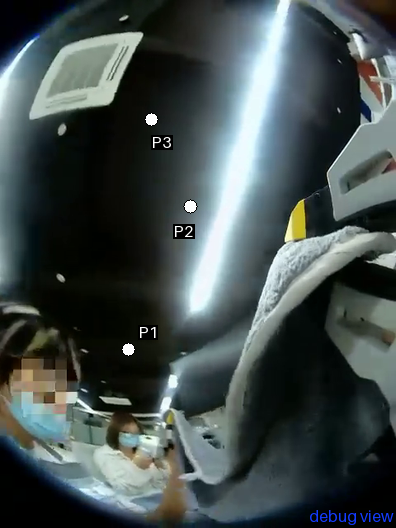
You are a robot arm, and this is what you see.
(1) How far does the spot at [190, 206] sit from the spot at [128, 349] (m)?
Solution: 2.46
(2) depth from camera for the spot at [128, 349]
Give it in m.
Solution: 2.38
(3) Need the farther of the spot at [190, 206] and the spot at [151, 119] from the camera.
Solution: spot at [190, 206]
